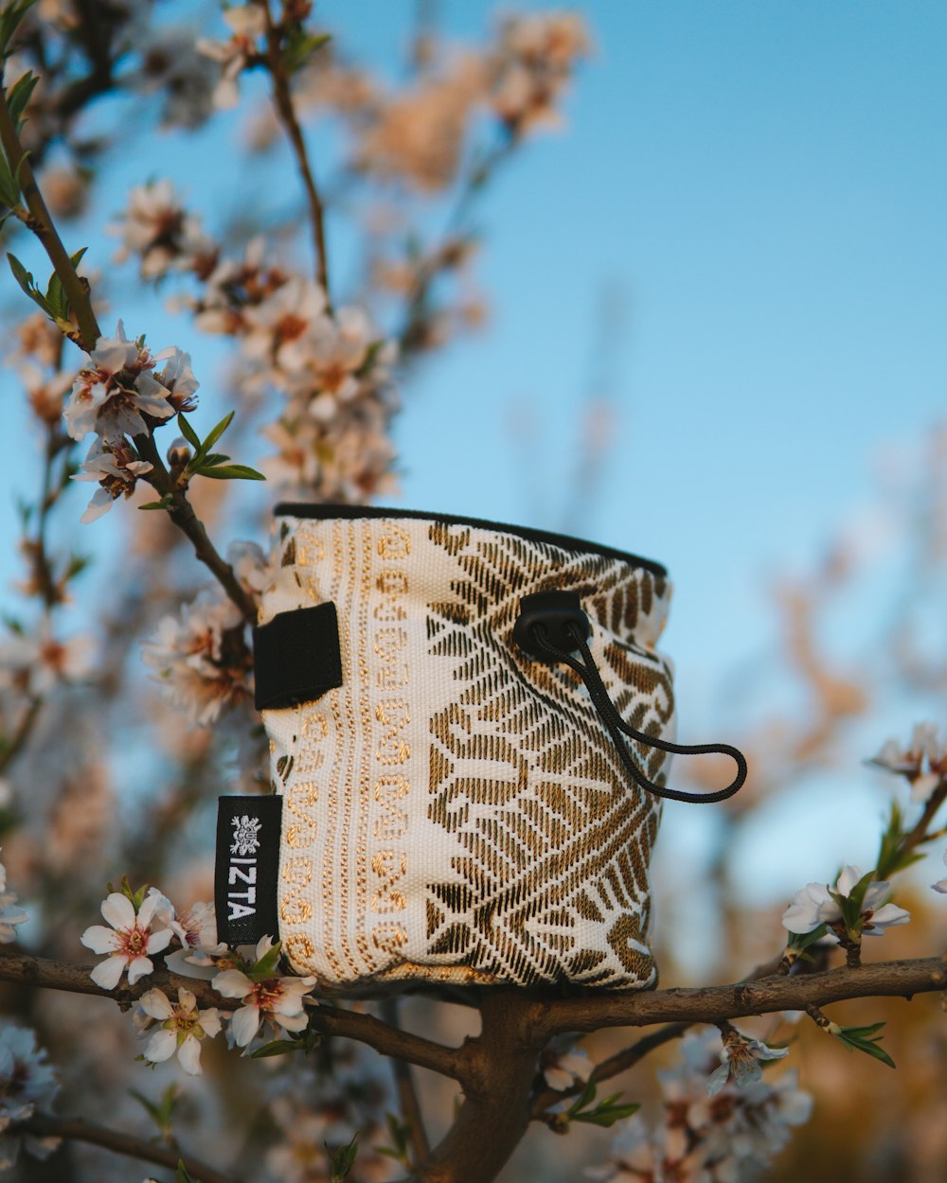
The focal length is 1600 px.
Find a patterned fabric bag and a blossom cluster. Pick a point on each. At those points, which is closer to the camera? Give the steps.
Patterned fabric bag: at (459, 750), depth: about 46.6 cm
Blossom cluster: at (308, 377), depth: about 70.4 cm
Depths: 46.6 < 70.4
Answer: patterned fabric bag
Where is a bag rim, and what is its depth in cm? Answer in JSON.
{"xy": [458, 520], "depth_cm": 48.2}
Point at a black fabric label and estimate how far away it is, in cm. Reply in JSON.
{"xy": [247, 869], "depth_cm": 48.0}
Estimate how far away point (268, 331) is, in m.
0.705
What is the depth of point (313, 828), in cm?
46.6
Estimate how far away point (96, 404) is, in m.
0.460
